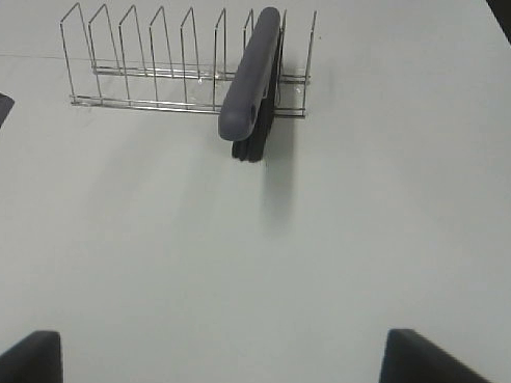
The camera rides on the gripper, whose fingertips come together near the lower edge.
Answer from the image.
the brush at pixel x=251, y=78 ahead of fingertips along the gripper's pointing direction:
39.5 centimetres.
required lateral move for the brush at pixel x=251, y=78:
Right.
